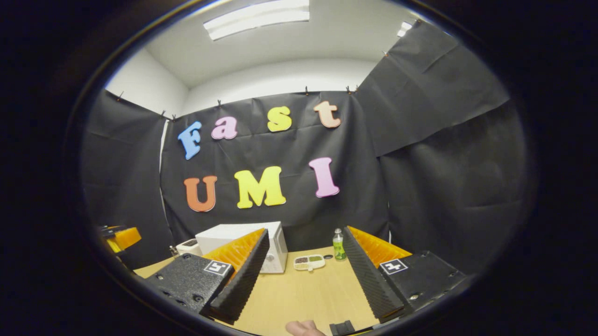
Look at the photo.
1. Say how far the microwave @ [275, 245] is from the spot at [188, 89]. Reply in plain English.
Between the microwave @ [275, 245] and the spot at [188, 89], the distance is 2812 millimeters.
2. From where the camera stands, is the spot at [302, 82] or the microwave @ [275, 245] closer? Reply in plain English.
From the camera's viewpoint, the closer of the spot at [302, 82] and the microwave @ [275, 245] is the microwave @ [275, 245].
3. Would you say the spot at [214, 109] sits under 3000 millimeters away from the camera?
Yes
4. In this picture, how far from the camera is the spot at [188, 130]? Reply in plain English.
The range from the camera to the spot at [188, 130] is 1031 millimeters.
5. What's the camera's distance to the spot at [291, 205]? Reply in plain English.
The distance from the camera to the spot at [291, 205] is 984 millimeters.
